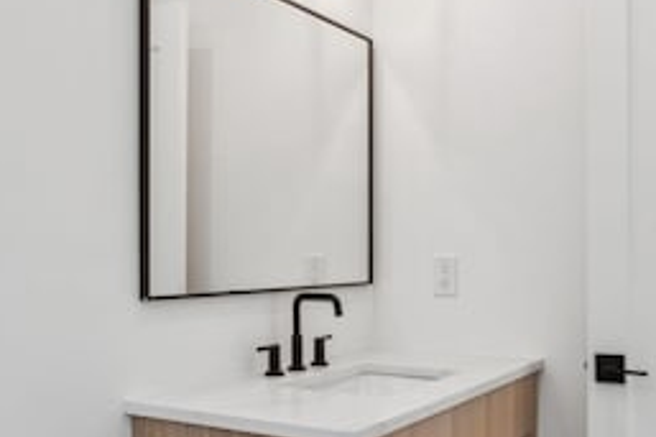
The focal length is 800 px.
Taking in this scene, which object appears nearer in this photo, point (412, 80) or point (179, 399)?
point (179, 399)

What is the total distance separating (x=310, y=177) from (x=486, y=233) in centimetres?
58

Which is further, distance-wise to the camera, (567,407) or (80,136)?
(567,407)

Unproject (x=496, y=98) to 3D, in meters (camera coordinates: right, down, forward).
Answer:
(0.51, -0.36, 2.44)

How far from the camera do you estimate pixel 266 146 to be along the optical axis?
84.4 inches

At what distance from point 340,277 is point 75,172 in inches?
39.4

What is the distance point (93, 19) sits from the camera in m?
1.67

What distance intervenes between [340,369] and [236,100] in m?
0.79

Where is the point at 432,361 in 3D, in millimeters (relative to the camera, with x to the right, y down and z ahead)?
(312, 426, 2342)

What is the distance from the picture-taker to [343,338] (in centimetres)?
244

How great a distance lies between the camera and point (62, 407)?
1554 millimetres

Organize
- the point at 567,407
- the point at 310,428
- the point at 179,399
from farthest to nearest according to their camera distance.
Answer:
the point at 567,407 > the point at 179,399 > the point at 310,428

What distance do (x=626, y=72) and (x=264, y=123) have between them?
3.18 ft

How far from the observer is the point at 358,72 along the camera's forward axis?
2.56 meters

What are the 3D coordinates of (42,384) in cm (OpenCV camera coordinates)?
(-54, 32, 152)

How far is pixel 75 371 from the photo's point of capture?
5.20ft

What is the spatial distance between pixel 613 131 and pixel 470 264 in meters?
0.59

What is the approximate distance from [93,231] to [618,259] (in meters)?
1.34

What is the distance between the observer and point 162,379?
70.3 inches

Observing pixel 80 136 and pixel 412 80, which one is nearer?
pixel 80 136

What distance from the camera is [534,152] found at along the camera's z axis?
7.78 ft

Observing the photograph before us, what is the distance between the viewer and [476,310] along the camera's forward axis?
2.44 meters

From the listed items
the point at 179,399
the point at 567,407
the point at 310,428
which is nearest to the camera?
the point at 310,428
